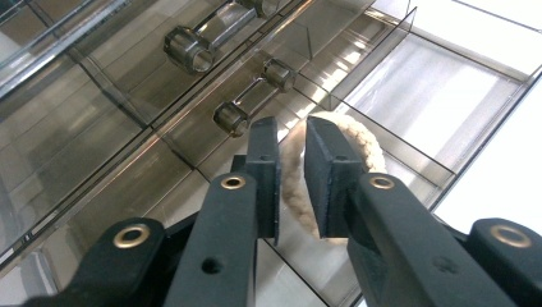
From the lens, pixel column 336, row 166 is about 7 centimeters away.
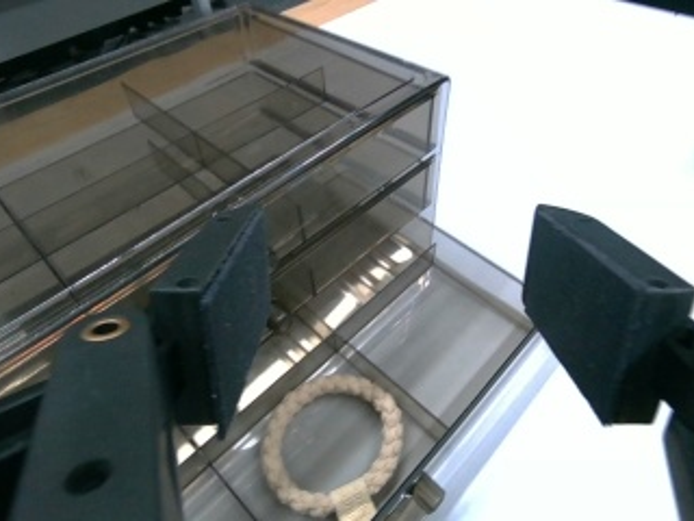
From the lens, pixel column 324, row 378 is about 21 centimeters away.
